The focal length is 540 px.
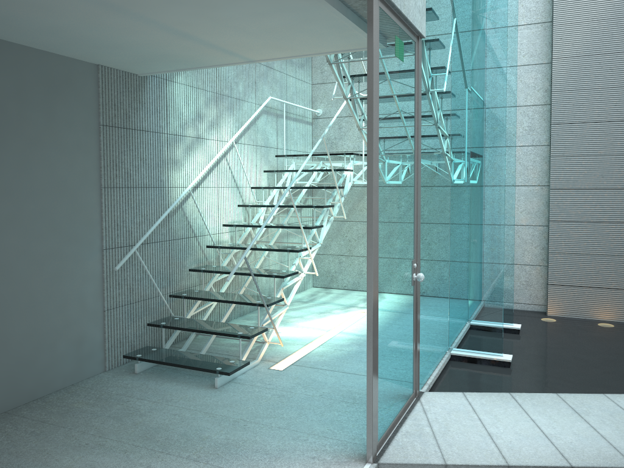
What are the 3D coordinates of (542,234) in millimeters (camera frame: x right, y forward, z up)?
(2323, 5440, -192)

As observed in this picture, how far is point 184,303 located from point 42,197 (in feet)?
4.23

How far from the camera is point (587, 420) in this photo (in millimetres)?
2794

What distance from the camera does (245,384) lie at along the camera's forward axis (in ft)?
10.9

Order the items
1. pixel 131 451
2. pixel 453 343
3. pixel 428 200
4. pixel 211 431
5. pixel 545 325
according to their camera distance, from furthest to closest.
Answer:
pixel 545 325 → pixel 453 343 → pixel 428 200 → pixel 211 431 → pixel 131 451

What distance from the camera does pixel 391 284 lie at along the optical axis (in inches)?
103

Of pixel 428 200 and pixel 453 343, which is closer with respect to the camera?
pixel 428 200

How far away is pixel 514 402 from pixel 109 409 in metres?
2.24

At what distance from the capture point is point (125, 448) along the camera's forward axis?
2.52 m

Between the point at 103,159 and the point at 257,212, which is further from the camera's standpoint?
the point at 257,212

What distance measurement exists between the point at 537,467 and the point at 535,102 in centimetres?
399

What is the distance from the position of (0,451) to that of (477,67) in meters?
3.62

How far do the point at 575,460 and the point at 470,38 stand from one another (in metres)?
2.75

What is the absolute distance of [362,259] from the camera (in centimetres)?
624

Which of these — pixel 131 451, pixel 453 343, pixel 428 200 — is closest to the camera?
pixel 131 451

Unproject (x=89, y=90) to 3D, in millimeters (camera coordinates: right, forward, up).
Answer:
(-1406, 3409, 788)

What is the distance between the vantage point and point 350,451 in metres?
2.47

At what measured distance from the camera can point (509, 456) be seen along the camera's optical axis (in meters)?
2.42

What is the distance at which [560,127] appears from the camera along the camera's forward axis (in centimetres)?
516

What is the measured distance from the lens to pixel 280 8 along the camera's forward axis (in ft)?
7.86

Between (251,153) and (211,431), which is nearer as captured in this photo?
(211,431)

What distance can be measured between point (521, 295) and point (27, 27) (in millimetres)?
4905

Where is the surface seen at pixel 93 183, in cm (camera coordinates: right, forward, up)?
(-140, 345, 21)
